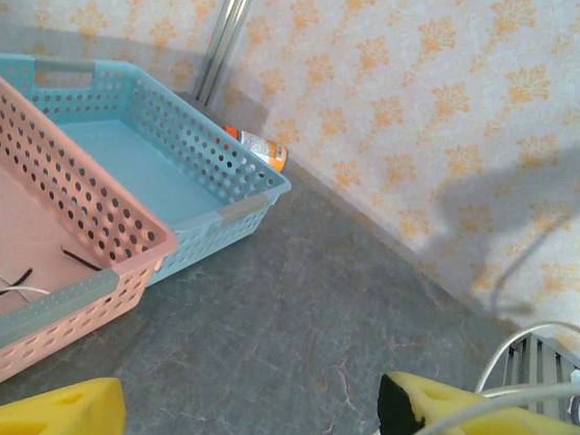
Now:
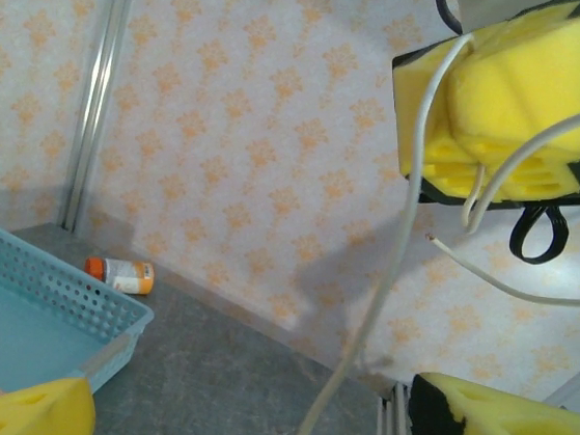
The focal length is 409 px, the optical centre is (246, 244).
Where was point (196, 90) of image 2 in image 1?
out of view
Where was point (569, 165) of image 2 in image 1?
out of view
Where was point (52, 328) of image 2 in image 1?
[183, 184]
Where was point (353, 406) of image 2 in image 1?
[479, 342]
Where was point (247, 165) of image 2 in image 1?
[415, 51]
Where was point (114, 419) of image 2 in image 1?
[235, 280]
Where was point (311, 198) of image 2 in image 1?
[487, 101]
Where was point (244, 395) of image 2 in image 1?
[364, 296]
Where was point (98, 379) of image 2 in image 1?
[226, 236]
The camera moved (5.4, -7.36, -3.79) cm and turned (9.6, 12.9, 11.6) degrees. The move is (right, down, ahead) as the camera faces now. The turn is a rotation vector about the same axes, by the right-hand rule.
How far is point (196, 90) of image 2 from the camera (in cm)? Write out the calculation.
Same point in image 1: out of view, so can't triangulate
Depth ≈ 73.0 cm
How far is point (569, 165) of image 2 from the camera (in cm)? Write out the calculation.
Same point in image 1: out of view, so can't triangulate
Depth ≈ 10.2 cm
